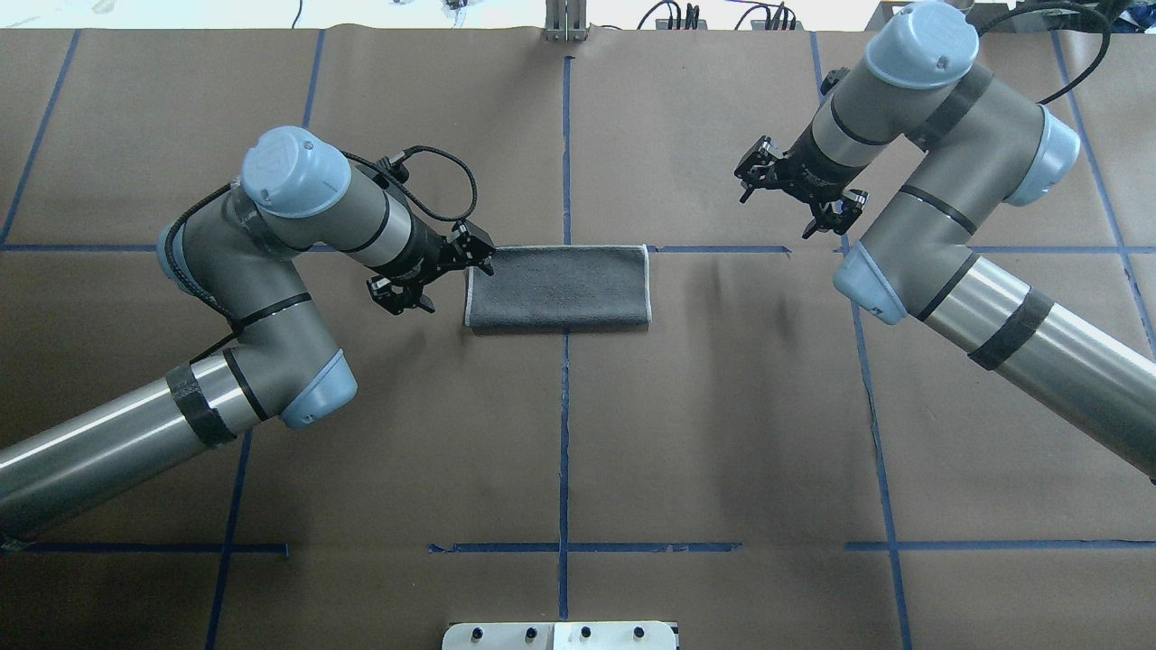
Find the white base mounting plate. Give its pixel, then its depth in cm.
(508, 635), 70.6 cm
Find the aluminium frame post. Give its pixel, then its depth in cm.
(565, 20), 99.0 cm
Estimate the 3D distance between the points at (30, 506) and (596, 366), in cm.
57.1
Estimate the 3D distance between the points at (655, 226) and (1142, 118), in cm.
78.9
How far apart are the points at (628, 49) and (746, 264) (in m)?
0.417
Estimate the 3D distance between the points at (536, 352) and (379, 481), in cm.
25.4
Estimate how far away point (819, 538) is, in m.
0.763
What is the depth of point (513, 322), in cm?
84.4
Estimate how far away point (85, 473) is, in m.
0.503
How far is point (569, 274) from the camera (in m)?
0.874
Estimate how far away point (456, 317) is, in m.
0.860
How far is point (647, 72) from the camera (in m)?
1.013
